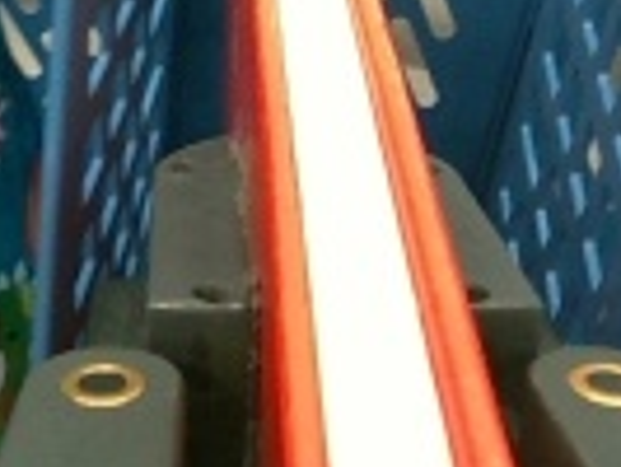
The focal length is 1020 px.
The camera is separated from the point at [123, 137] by 7.2 in.
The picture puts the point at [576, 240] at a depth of 6.9 in.
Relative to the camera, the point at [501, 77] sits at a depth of 9.4 in.
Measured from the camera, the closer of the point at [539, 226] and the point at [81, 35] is the point at [81, 35].
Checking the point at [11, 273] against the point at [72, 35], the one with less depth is the point at [72, 35].
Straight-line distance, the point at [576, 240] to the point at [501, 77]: 2.9 in.
